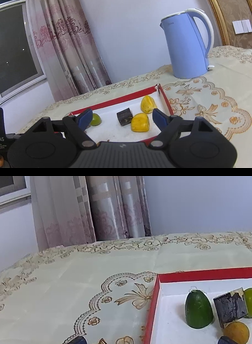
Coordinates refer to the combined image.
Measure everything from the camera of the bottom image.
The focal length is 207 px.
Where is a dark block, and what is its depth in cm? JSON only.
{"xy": [230, 309], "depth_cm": 20.3}
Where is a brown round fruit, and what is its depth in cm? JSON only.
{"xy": [237, 331], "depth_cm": 18.9}
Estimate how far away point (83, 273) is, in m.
0.416
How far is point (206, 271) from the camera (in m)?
0.289
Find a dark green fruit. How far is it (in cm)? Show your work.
Location: (198, 309)
Edge pixels: (194, 289), (201, 328)
Size in pixels = √((201 - 194)² + (328 - 289)²) = 40 px
Real size ≈ 4.6 cm
Distance from the camera = focal length × real size / size in pixels = 207 × 4.6 / 40 = 23.8 cm
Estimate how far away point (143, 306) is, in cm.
29.4
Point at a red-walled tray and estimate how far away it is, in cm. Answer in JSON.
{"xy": [242, 271], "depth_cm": 28.2}
